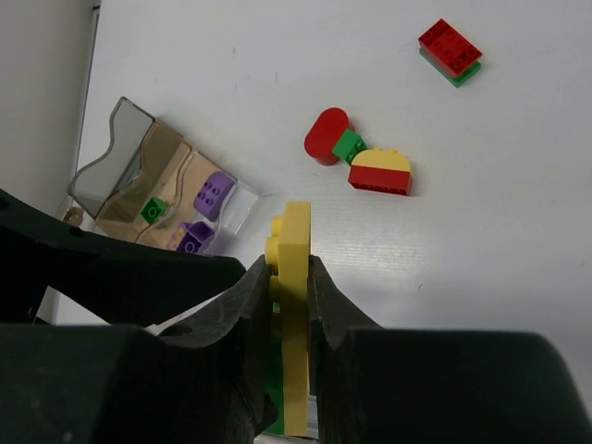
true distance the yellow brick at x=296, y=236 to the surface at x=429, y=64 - 37.9 cm
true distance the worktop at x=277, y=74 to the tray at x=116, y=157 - 27.2 cm
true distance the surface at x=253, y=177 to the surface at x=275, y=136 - 6.0 cm
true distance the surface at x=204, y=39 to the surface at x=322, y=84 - 22.0 cm
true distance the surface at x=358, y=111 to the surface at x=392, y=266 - 18.9 cm
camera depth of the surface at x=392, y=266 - 39.4 cm
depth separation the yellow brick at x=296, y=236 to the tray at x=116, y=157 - 42.3 cm
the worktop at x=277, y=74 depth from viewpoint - 48.8 cm
